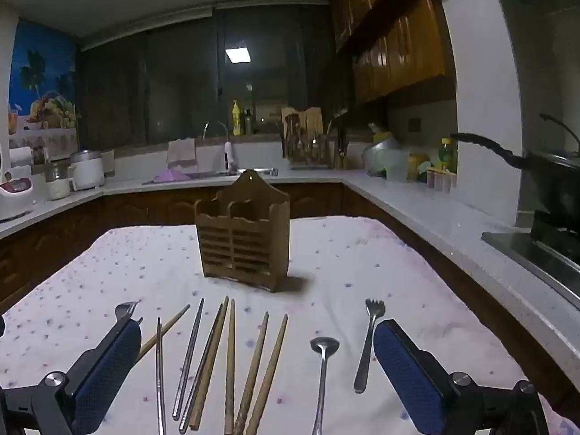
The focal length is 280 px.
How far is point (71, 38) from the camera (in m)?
1.61
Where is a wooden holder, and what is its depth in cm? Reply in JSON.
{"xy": [241, 228], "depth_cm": 42.9}
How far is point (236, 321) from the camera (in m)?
0.36
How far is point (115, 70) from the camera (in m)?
1.92
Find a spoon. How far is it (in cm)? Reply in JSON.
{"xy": [327, 346], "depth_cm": 30.0}
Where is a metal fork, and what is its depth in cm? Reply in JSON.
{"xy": [377, 309], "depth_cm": 35.7}
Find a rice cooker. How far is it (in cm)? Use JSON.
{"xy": [86, 165], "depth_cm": 162.3}
